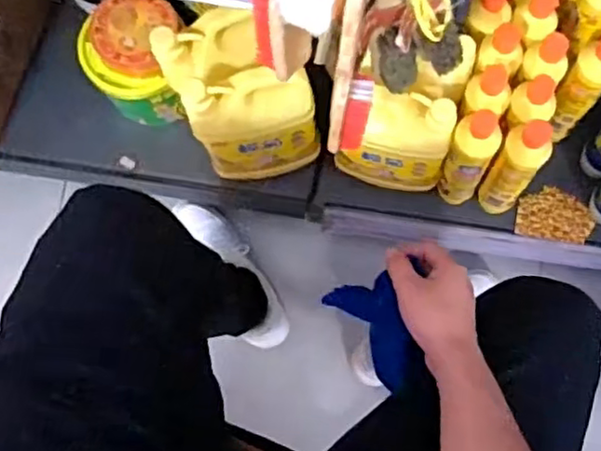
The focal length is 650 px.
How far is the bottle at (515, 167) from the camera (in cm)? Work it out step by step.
Opposite edges: (542, 120), (491, 215)
True size ~ 13.6 cm
Apparent size = sqrt((542 - 491)**2 + (215 - 120)**2) = 108 px
Distance = focal length * true size / apparent size = 650 * 13.6 / 108 = 81.9 cm
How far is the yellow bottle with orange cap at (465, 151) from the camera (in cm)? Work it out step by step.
Opposite edges: (492, 112), (442, 200)
True size ~ 12.8 cm
Apparent size = sqrt((492 - 442)**2 + (200 - 112)**2) = 101 px
Distance = focal length * true size / apparent size = 650 * 12.8 / 101 = 82.4 cm
